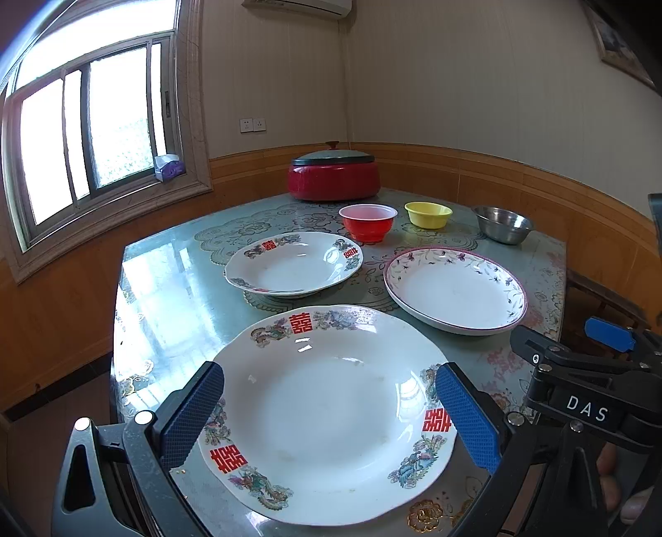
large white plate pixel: column 327, row 417
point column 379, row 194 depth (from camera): 0.87 m
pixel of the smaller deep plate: column 294, row 264
